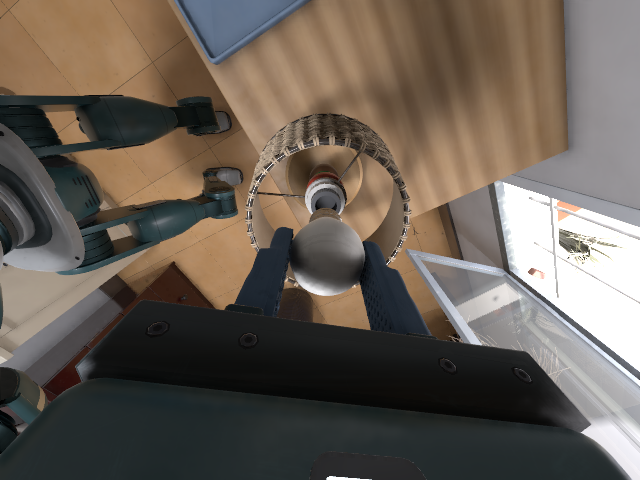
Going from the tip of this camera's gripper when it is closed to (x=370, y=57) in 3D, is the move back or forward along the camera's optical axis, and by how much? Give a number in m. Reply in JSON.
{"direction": "forward", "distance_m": 0.245}

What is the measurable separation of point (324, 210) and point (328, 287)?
71mm

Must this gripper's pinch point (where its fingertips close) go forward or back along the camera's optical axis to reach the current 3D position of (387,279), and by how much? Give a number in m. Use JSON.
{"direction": "back", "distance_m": 0.040}

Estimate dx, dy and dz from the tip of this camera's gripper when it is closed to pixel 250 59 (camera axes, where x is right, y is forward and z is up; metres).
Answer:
(-0.121, 0.246, 0.310)

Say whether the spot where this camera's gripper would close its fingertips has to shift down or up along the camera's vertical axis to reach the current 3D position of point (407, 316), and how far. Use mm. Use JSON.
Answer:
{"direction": "down", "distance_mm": 25}

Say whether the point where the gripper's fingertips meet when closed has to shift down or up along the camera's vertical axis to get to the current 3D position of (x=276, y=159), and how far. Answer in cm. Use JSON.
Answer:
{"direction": "up", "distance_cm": 7.7}

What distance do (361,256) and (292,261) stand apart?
0.038 m

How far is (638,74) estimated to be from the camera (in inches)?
12.66

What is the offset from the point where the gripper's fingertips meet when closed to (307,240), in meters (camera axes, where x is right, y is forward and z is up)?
(-0.010, -0.027, 0.005)

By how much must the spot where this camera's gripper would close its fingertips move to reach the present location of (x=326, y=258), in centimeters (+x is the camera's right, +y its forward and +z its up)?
(0.0, -3.2, -0.4)

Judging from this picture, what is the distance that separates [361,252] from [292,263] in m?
0.039

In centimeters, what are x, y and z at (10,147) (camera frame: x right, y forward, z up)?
(-51.5, 39.3, 15.4)

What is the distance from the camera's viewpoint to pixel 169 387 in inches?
1.77

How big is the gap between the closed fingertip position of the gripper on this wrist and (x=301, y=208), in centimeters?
37.4

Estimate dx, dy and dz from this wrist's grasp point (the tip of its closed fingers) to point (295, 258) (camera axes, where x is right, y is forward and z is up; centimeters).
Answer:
(-1.7, -2.4, -0.5)

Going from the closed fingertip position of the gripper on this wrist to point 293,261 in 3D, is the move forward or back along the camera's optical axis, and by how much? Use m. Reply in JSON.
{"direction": "back", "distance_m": 0.023}

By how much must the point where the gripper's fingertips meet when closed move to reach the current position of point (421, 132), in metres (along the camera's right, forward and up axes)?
(0.189, 0.296, 0.210)

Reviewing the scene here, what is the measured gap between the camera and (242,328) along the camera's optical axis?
59mm

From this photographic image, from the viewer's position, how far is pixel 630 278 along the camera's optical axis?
1.570 metres

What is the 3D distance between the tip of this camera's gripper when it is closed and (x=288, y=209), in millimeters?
1233
